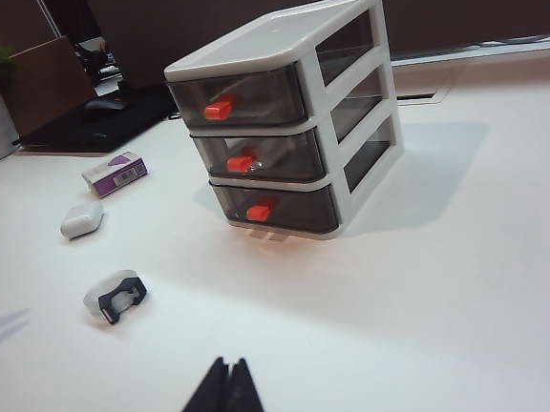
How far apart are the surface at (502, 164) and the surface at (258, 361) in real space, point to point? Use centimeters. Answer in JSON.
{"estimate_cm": 27.1}

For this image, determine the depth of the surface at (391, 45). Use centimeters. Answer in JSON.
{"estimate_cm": 65.9}

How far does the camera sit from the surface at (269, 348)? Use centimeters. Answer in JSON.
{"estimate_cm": 28.7}

